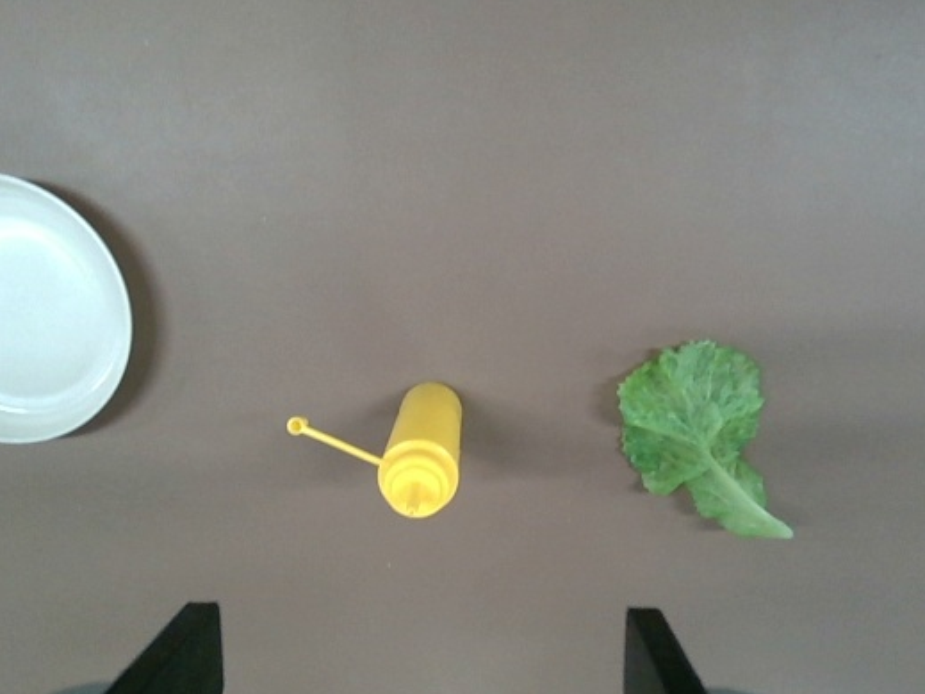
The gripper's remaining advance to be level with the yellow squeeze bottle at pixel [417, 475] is 22.5 centimeters.
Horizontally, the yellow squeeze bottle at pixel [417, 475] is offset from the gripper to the left.
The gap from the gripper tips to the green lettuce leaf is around 39.3 centimeters.
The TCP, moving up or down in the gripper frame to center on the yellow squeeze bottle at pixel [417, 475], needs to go 2.5 centimeters down.
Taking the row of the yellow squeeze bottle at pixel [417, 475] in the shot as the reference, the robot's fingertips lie below it.
